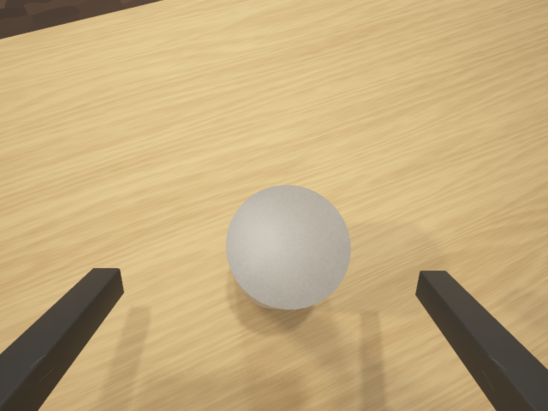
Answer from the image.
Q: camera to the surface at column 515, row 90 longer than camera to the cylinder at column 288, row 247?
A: yes
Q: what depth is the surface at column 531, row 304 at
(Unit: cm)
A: Depth: 17.1 cm.
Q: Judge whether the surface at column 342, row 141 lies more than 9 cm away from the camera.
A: yes
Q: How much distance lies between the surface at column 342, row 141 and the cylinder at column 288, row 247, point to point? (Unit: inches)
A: Best guess: 4.0 in.
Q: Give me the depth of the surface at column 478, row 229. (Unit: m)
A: Roughly 0.182 m.
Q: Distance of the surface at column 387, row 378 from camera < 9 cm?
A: no
